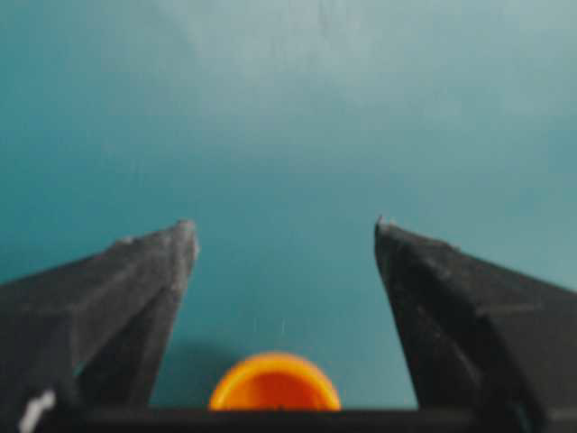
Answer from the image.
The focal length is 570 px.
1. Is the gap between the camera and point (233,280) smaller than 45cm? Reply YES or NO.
YES.
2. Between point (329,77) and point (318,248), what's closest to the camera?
Point (318,248).
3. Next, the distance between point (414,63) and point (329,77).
About 6.0cm.
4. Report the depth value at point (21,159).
About 36.1cm.
